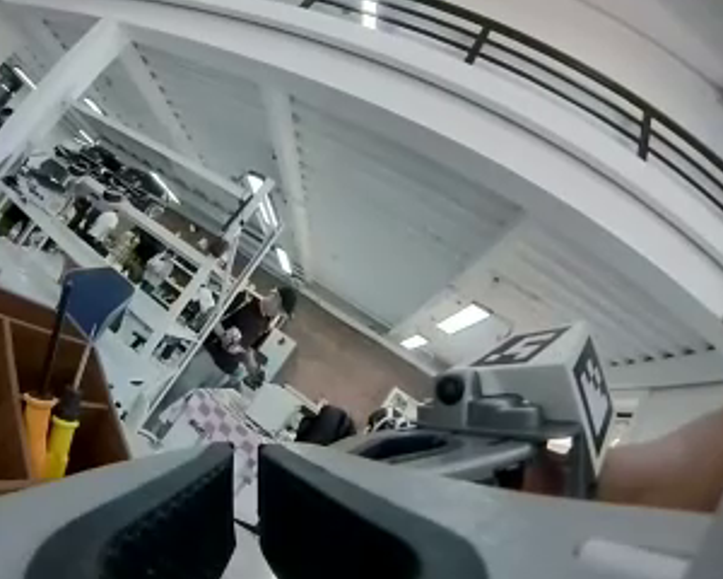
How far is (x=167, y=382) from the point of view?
2071 mm

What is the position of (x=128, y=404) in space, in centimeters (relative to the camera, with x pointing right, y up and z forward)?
(-131.3, -70.9, 177.9)

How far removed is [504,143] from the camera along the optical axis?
1.949 m

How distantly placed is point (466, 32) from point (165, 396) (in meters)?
3.501

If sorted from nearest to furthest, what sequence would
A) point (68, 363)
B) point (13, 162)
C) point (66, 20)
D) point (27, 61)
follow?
point (68, 363), point (13, 162), point (66, 20), point (27, 61)

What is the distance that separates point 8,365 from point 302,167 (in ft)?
12.157

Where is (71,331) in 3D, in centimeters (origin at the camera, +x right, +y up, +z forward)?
(-25.4, -4.3, 25.4)

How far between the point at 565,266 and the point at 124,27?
13.523ft

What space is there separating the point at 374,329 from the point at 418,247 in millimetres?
2061

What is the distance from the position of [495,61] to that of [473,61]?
21.3 centimetres

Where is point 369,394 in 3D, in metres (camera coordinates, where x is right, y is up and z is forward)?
(0.162, -1.574, 5.519)

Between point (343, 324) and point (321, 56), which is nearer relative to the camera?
point (321, 56)

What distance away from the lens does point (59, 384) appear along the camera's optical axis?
232 mm

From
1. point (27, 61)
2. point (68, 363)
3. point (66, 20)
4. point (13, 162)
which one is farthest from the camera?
point (27, 61)

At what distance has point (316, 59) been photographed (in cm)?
202.6

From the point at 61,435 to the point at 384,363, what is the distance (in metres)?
5.598

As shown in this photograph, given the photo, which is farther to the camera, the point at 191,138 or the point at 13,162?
the point at 191,138

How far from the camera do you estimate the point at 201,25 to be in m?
2.080

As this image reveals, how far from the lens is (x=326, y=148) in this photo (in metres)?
3.129

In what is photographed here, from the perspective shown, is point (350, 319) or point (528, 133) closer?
point (528, 133)

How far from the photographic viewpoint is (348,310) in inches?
219.98

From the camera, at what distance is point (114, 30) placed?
6.951 feet

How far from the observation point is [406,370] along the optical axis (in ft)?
18.570
